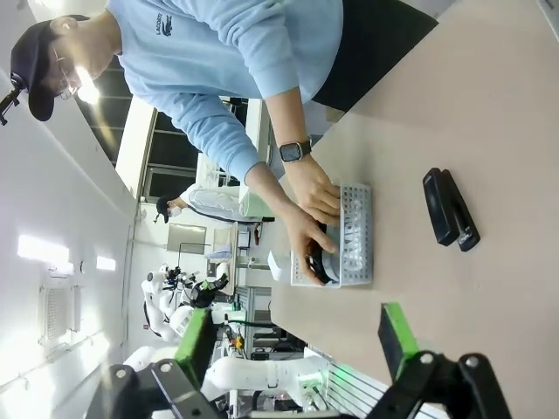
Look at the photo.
**Which of these is closer to the viewer: the stapler at (450, 210) or point (446, 160)?**
the stapler at (450, 210)

**Point (24, 206) — depth?**
That's 1.80 m.

**Depth to point (63, 295), please.**
Close to 2.37 m.

**camera distance: point (132, 306) less than point (333, 387)? True or false?**
false

**Let me check the distance from point (132, 306) to the stapler at (450, 210).**
Around 5.12 m, point to point.

**Compute the depth of point (141, 35) in camera coordinates.**
Point (141, 35) sits about 0.59 m away.

**Next, the distance between point (63, 295) and point (141, 35).**
Around 2.72 m, point to point.

